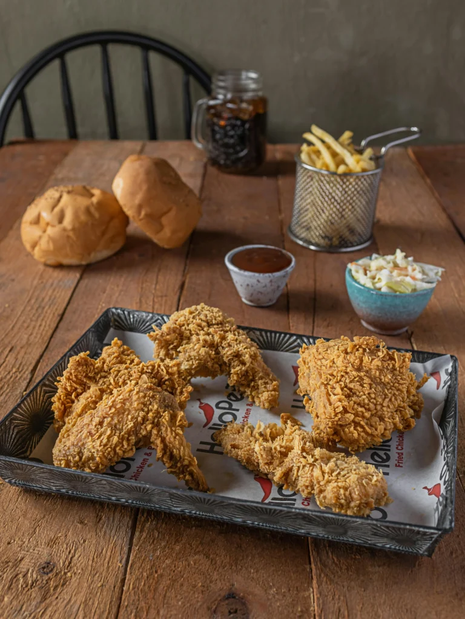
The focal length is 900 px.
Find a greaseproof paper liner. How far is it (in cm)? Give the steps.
Position in the image: (235, 481)
Edge pixels: (49, 428), (439, 453)
Size in the image = √((439 - 49)² + (453 - 428)²) = 391 px
True size ≈ 30.1 cm
Depth = focal length · true size / size in the image = 900 · 30.1 / 391 = 69.3 cm
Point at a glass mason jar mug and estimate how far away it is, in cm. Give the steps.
Position in the image: (232, 121)
Edge pixels: (230, 172), (235, 69)
Size in the image = √((235 - 230)² + (172 - 69)²) = 103 px
True size ≈ 13.1 cm
Depth = focal length · true size / size in the image = 900 · 13.1 / 103 = 114.5 cm
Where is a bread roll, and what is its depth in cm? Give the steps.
Position in the image: (73, 226)
Edge pixels: (21, 231), (126, 221)
Size in the image = √((126 - 21)² + (231 - 221)²) = 105 px
True size ≈ 11.2 cm
Depth = focal length · true size / size in the image = 900 · 11.2 / 105 = 96.0 cm
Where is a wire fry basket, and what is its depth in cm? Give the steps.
Position in the image: (338, 202)
Edge pixels: (300, 243), (409, 127)
Size in the image = √((409 - 300)² + (243 - 127)²) = 159 px
True size ≈ 17.5 cm
Depth = focal length · true size / size in the image = 900 · 17.5 / 159 = 99.1 cm
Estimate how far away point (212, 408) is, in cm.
74.2
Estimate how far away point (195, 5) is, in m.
1.38
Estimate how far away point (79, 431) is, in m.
0.68
